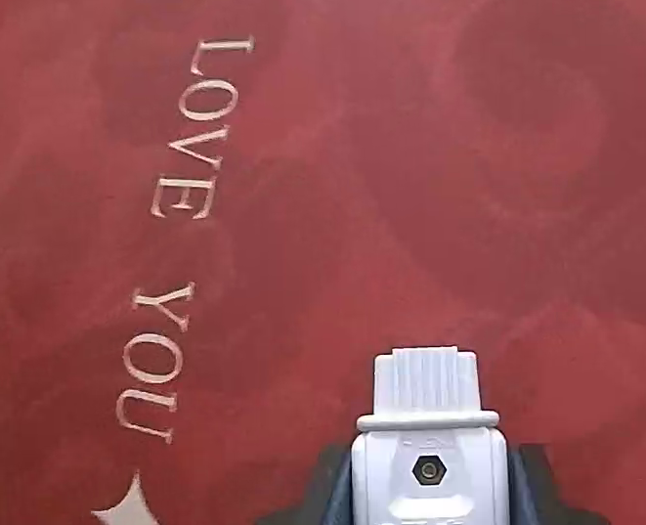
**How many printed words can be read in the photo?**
Two

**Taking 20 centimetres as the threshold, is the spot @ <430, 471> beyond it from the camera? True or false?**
false

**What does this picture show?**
A white ribbed device with a dark hexagonal fitting sits at the bottom edge, in front of a mottled red surface printed with "LOVE YOU" and part of a pale star-like shape.

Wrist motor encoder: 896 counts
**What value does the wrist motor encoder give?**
896 counts

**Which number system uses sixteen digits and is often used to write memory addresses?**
Hexadecimal

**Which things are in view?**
Red patterned surface, pale lettering, part of a pale pointed shape, white ribbed device with dark parts beside it

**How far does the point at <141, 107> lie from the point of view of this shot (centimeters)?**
15.7 centimetres

